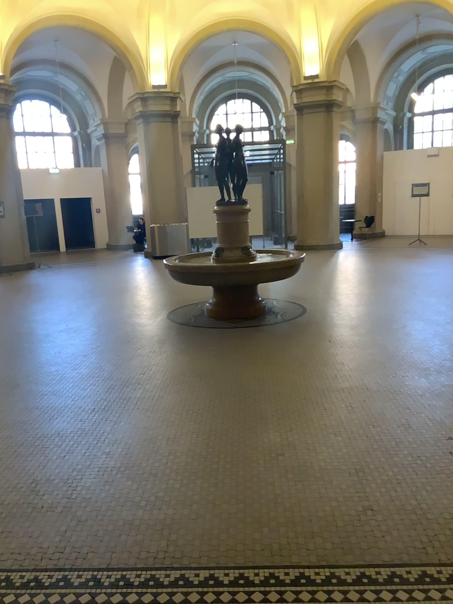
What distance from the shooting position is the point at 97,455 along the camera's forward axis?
10.2 feet

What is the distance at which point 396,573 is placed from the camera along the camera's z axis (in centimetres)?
204

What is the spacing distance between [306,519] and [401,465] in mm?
749

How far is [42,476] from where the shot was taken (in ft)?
9.52

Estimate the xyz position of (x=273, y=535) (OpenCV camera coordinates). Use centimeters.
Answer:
(22, 110, 230)

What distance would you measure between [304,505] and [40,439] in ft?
6.11

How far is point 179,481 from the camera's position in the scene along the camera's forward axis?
279 cm

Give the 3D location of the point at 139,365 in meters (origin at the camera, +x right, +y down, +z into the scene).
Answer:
(-0.83, 0.68, 4.82)

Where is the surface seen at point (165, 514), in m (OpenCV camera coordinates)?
(-0.30, 1.09, 2.50)

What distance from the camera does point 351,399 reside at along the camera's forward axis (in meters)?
3.81

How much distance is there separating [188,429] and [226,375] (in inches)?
43.0

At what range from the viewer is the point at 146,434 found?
3.39 m

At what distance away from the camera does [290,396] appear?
3.93 meters

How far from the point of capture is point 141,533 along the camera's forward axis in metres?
2.36

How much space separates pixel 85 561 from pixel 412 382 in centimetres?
289

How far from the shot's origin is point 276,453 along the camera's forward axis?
10.0 ft
